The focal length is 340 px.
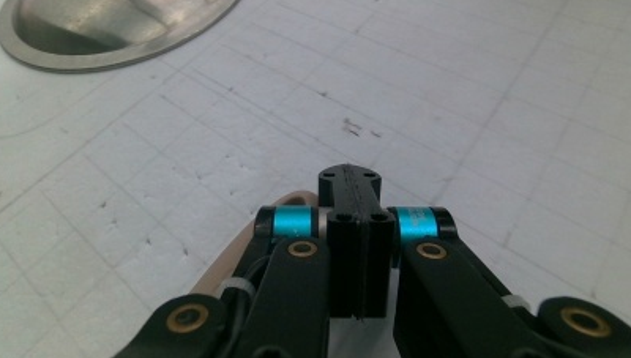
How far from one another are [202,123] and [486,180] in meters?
0.109

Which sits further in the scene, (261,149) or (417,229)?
(261,149)

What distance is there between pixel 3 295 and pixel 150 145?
0.067 m

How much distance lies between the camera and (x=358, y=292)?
0.076 metres

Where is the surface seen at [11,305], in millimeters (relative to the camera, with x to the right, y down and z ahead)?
(-95, 40, 105)

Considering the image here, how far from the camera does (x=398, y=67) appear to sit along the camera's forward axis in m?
0.147

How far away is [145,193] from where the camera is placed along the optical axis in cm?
12.3

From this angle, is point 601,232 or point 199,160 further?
point 199,160

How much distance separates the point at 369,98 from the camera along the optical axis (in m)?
0.138

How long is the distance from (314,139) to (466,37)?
0.088 m

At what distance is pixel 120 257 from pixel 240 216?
0.041m

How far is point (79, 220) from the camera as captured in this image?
0.119m

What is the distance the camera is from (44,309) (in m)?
0.104

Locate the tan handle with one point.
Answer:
(234, 251)

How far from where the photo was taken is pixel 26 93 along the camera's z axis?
0.519 ft

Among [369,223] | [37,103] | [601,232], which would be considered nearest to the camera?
[369,223]

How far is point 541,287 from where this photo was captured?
9.7cm

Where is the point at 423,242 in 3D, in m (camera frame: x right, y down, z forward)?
(0.022, 0.013, 0.071)
